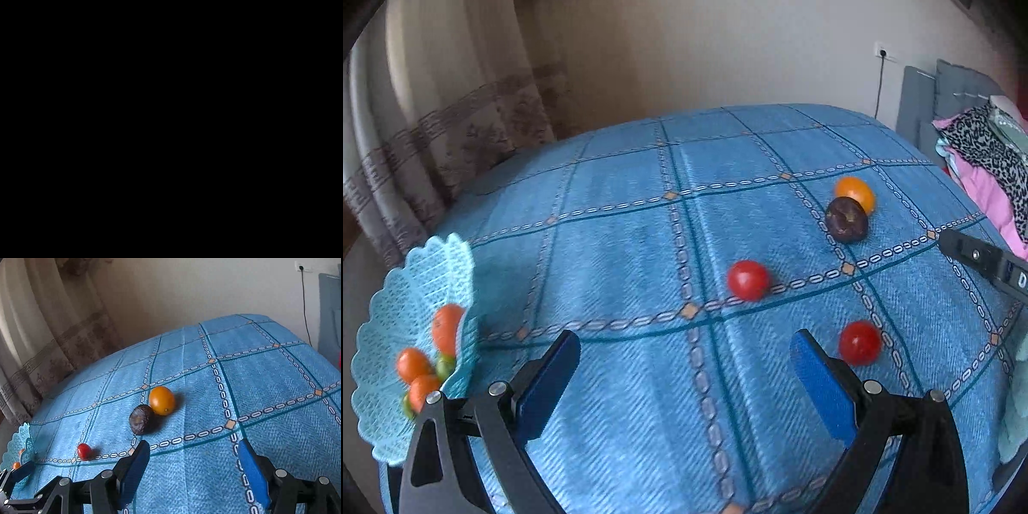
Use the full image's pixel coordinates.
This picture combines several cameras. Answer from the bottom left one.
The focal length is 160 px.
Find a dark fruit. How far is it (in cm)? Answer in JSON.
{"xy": [140, 420], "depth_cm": 18.9}
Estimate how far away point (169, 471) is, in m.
0.155
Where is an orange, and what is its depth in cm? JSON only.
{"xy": [161, 401], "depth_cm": 19.9}
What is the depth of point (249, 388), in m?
0.200
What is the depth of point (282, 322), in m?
1.004
